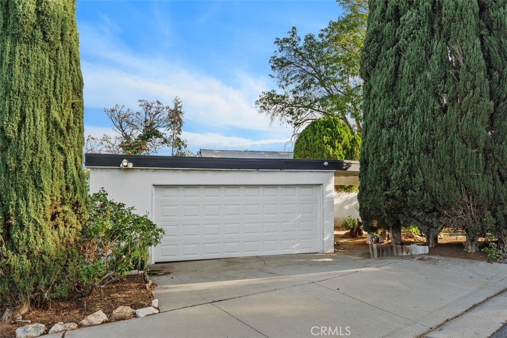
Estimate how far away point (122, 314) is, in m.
3.455
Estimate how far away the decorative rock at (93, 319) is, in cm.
336.0
